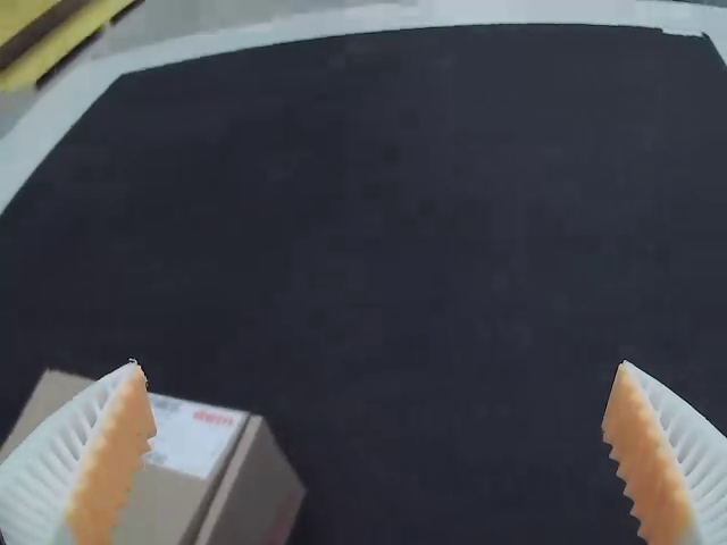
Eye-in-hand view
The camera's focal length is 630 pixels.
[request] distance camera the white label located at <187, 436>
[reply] 31.9 cm
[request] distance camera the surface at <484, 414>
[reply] 40.1 cm
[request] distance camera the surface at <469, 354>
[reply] 44.1 cm
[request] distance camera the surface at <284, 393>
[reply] 44.9 cm
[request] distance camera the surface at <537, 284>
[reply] 47.6 cm
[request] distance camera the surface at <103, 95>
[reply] 103.9 cm
